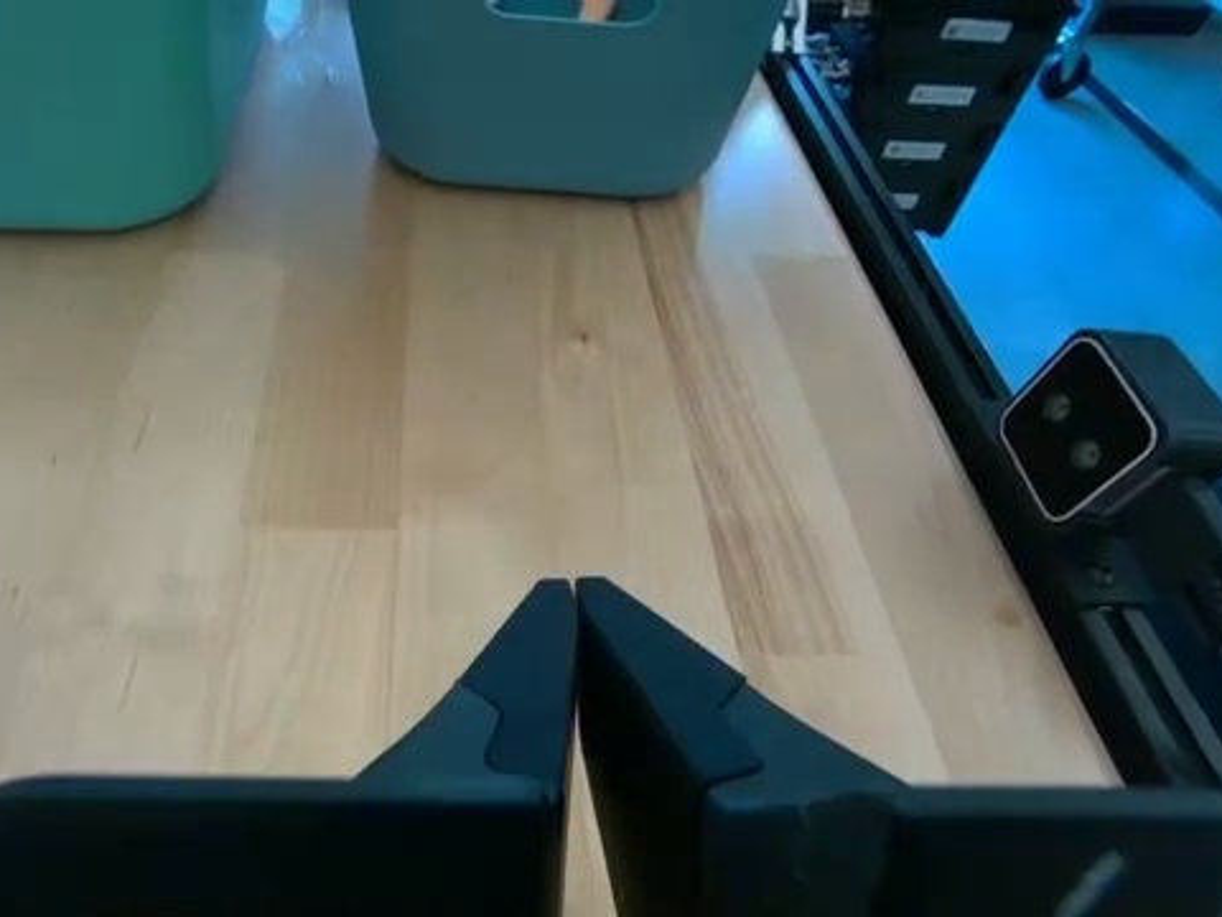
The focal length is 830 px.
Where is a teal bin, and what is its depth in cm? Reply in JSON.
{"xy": [530, 100], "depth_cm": 31.9}
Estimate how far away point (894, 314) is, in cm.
33.4
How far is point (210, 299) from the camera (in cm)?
30.8
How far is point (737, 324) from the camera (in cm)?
31.8
